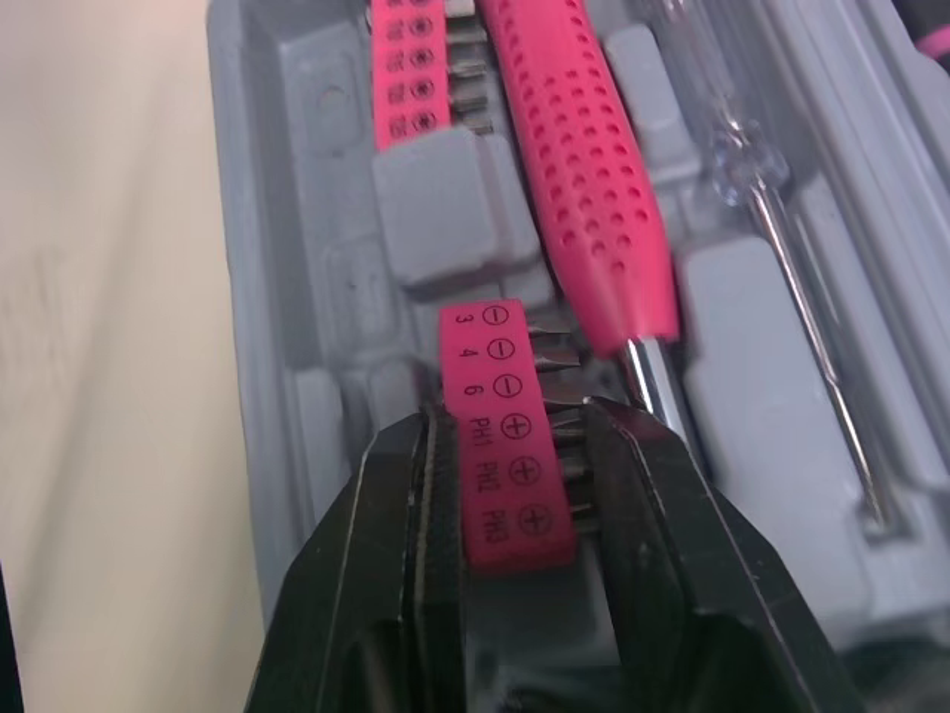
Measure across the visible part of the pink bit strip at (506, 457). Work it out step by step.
Physical span ≈ 4.6 cm
Edges: (483, 302), (524, 570)
Apparent span = √((524 - 483)² + (570 - 302)²) = 271 px
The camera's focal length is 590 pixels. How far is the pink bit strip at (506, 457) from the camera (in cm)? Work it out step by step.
Depth = focal length × physical span / apparent span = 590 × 4.6 / 271 = 10.0 cm
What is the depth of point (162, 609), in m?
0.120
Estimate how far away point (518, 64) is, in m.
0.121
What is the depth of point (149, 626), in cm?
12.0
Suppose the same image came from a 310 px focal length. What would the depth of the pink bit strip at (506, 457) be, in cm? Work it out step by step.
Depth = focal length × physical span / apparent span = 310 × 4.6 / 271 = 5.3 cm
